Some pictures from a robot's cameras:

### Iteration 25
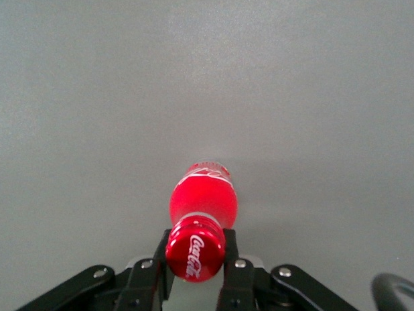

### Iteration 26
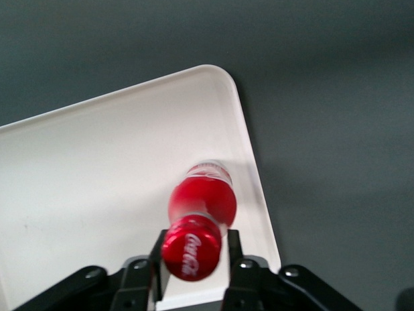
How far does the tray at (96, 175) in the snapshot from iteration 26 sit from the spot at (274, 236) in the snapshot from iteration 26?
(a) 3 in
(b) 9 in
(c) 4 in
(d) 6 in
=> b
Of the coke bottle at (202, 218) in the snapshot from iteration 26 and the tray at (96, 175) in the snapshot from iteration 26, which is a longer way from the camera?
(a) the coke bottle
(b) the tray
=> b
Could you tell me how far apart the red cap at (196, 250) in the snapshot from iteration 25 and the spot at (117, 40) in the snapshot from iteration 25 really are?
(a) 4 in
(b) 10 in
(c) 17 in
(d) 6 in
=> b
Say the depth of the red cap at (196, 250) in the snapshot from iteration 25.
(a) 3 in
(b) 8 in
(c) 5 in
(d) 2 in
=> c
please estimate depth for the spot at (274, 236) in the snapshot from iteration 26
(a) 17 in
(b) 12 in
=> b
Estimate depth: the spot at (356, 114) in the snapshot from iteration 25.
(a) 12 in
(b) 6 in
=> a
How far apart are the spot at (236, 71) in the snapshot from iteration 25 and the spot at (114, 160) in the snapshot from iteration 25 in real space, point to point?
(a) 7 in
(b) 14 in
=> a
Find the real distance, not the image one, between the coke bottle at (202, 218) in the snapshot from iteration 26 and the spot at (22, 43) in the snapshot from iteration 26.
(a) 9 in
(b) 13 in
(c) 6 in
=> b
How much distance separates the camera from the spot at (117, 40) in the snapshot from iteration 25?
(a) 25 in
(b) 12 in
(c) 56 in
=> b
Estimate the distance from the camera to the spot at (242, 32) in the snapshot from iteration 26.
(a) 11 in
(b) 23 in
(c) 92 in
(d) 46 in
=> a
